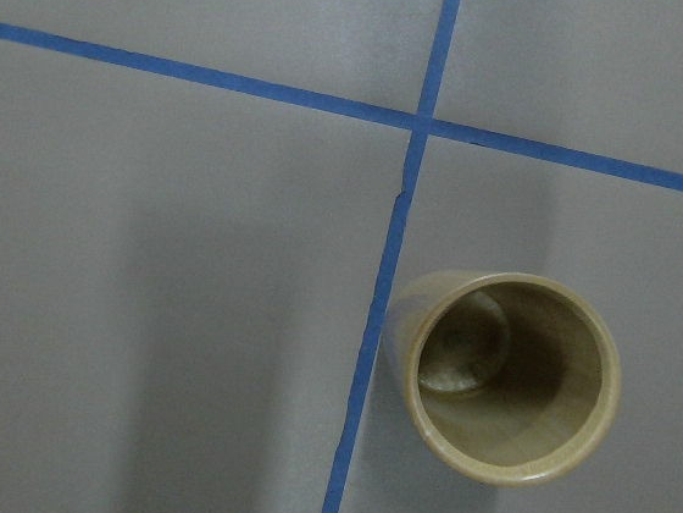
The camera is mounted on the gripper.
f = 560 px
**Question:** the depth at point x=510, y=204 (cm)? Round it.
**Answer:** 34

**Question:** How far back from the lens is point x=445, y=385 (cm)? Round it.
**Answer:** 34

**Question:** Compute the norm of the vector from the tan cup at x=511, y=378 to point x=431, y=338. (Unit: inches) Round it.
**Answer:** 2

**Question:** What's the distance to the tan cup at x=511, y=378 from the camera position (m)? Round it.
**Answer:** 0.32

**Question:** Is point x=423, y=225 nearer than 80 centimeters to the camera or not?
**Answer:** Yes.

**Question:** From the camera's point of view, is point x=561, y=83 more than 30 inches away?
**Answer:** No.

